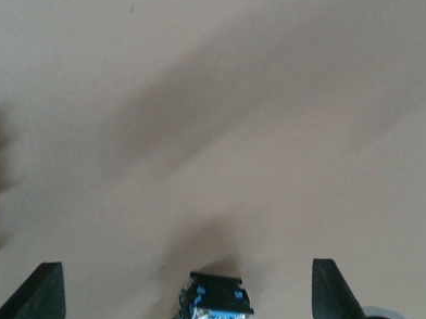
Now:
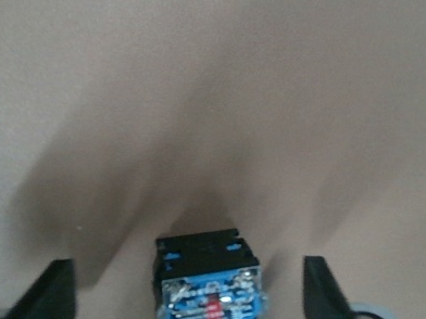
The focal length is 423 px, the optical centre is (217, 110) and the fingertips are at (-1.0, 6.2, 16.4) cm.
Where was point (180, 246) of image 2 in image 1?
[206, 284]
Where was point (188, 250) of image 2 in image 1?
[211, 289]
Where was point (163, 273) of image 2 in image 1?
[195, 301]
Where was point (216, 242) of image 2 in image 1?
[228, 287]
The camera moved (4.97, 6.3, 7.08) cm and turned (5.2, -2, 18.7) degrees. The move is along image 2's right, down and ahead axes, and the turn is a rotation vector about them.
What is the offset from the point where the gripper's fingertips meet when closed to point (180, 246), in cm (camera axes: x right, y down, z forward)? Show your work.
Same point in image 1: (206, 284)
Lens distortion: small
Without the rotation = (206, 284) rotated by (-5.2, 2, -18.7) degrees = (286, 322)
Shift in x = 286 − 180 = 106 px
Pixels from centre = 286 − 217 = 69 px
Depth = (focal length × move right − pixels from centre × move ahead) / shift = (423 × 4.97 − 69 × 7.08) / 106 = (2102.31 − 488.52) / 106 = 1613.79 / 106 = 15.2 cm
Right of the camera = (x − centre x) × depth / focal length = (180 − 217) × 15.2 / 423 = -1.3 cm
Down from the camera = (y − centre y) × depth / focal length = (246 − 110) × 15.2 / 423 = 4.9 cm
From the fingertips = (right, down, depth) − fingertips = (-1.3, 4.9, 15.2) − (-1.0, 6.2, 16.4) = (-0.3, -1.3, -1.2) cm
Between the fingers? maybe
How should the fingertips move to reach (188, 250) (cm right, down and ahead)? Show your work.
Same point in image 1: (211, 289)
Lens distortion: small
Without the rotation = (211, 289) rotated by (-5.2, 2, -18.7) degrees = (292, 326)
Shift in x = 292 − 188 = 104 px
Pixels from centre = 292 − 217 = 75 px
Depth = (focal length × move right − pixels from centre × move ahead) / shift = (423 × 4.97 − 75 × 7.08) / 104 = (2102.31 − 531) / 104 = 1571.31 / 104 = 15.1 cm
Right of the camera = (x − centre x) × depth / focal length = (188 − 217) × 15.1 / 423 = -1.0 cm
Down from the camera = (y − centre y) × depth / focal length = (250 − 110) × 15.1 / 423 = 5.0 cm
From the fingertips = (right, down, depth) − fingertips = (-1.0, 5.0, 15.1) − (-1.0, 6.2, 16.4) = (0.0, -1.2, -1.3) cm
Between the fingers? maybe
